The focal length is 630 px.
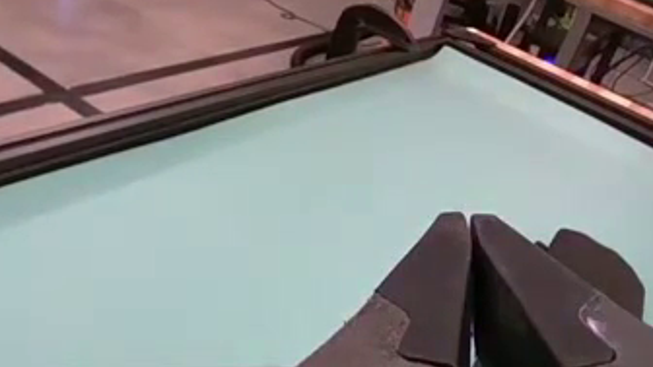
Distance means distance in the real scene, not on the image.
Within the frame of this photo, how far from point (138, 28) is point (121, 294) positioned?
266.6cm

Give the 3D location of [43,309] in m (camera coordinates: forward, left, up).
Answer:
(0.308, 0.126, -0.056)

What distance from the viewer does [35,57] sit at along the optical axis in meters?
2.33

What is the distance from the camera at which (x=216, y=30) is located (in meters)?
3.02

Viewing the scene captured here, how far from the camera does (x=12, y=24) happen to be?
250.2 cm

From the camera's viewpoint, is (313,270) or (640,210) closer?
(313,270)

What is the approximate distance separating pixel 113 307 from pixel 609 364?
293mm

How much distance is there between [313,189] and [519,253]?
370mm

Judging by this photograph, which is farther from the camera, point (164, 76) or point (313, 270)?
point (164, 76)

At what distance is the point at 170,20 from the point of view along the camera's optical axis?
2.98 meters

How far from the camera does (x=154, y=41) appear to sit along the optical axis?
2718 millimetres

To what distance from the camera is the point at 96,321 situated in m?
0.31

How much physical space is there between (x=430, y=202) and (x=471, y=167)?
0.09m

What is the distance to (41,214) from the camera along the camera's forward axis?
35.9cm

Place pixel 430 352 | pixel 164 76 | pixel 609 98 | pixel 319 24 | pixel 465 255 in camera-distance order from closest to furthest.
pixel 430 352
pixel 465 255
pixel 609 98
pixel 164 76
pixel 319 24

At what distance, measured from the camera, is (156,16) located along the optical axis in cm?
295.8

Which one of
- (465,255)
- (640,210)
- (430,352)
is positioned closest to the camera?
(430,352)

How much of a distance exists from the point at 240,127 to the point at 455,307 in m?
0.44

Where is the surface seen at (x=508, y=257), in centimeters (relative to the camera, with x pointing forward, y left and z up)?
(8.5, -2.5, -1.0)

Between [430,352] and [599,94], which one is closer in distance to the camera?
[430,352]

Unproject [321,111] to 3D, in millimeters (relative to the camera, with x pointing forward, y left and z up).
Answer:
(565, 3, 65)

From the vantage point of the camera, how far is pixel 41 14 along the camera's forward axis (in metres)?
2.64

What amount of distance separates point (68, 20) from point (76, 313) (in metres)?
2.65
